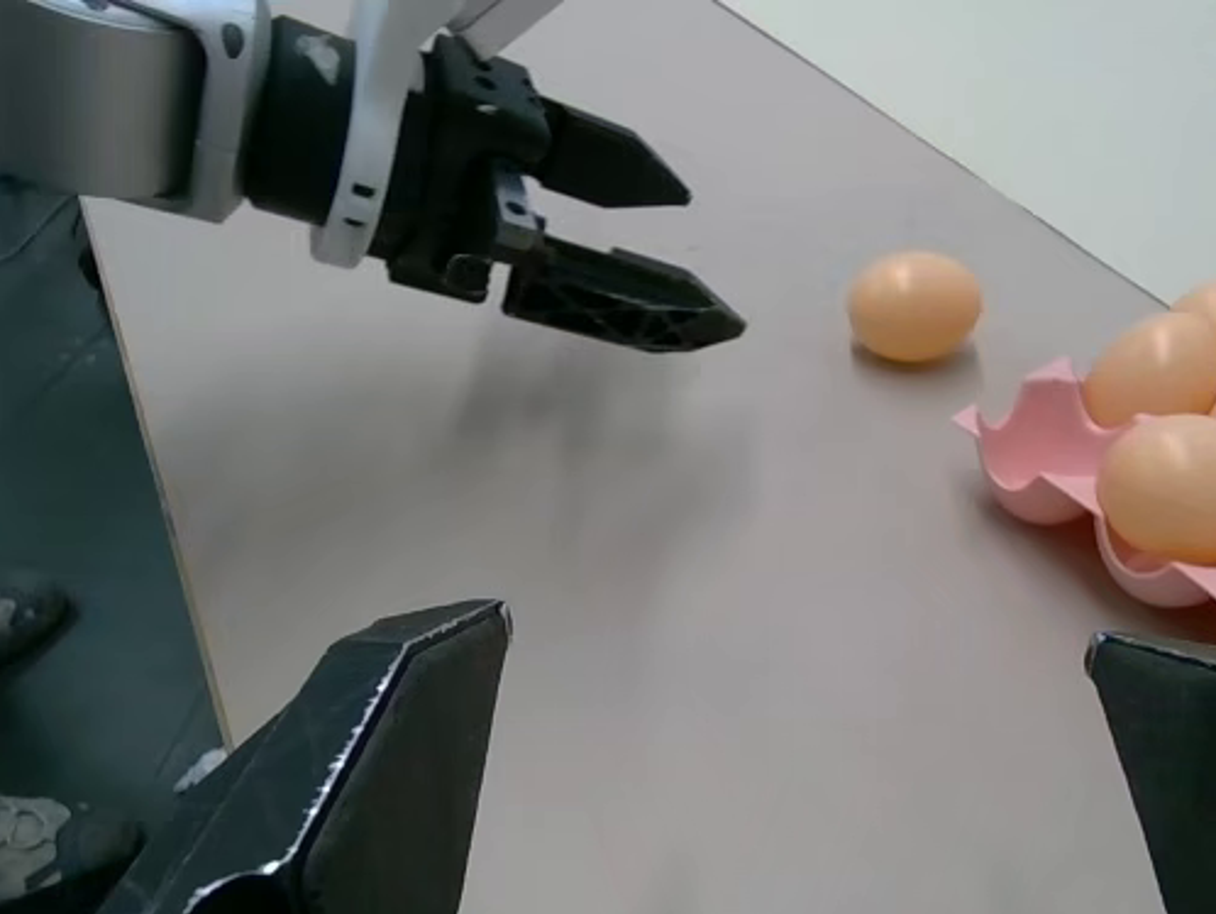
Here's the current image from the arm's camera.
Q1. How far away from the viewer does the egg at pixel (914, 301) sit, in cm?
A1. That's 33.5 cm.

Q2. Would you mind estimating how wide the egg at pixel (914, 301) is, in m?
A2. 0.048 m wide.

